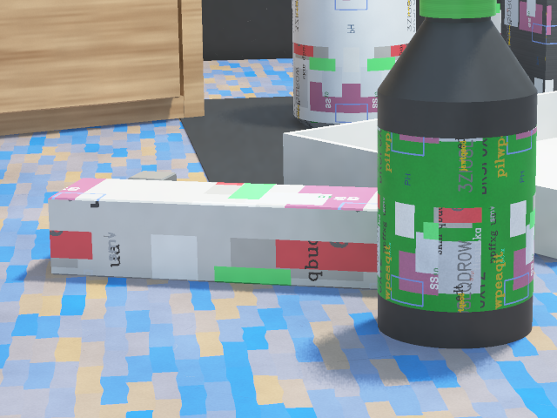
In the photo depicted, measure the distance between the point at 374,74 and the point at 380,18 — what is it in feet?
0.125

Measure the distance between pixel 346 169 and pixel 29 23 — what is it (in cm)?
31.8

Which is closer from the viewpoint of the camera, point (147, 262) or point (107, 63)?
point (147, 262)

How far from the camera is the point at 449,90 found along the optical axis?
0.599m

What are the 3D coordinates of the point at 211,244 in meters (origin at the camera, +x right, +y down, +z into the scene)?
(-0.030, 0.016, 0.715)

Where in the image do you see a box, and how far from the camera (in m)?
[216, 232], 0.713 m

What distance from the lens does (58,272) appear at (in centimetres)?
73.5

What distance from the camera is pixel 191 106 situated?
1.154 meters

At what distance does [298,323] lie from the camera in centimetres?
65.5

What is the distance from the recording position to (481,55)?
0.605m

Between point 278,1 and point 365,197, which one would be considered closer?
point 365,197

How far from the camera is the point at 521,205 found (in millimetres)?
616

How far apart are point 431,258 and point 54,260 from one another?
8.02 inches

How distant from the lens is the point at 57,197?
72.8cm

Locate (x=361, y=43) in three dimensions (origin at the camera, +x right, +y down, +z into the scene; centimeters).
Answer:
(5.6, -11.2, 106.9)

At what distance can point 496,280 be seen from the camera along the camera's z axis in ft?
2.018

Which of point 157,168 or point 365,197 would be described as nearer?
point 365,197

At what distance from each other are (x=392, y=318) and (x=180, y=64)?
1.810 ft
